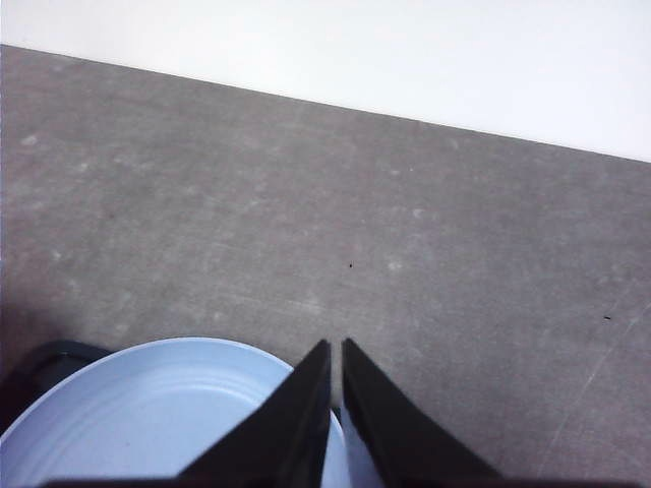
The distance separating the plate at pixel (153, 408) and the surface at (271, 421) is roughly 24.8 centimeters.
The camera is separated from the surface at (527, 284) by 42.1 centimeters.
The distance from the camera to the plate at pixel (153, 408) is 29.3 centimeters.
